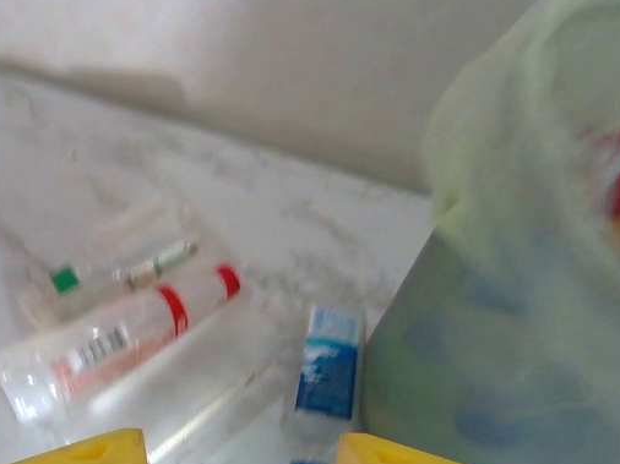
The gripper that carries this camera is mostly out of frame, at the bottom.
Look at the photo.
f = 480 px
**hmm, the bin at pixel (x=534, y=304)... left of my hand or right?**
Right

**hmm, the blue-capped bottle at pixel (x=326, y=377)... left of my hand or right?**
Right

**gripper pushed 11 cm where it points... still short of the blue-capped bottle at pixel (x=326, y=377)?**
Yes

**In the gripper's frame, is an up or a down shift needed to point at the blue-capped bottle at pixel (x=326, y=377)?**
Down

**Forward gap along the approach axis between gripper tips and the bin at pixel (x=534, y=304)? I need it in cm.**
8.2 cm

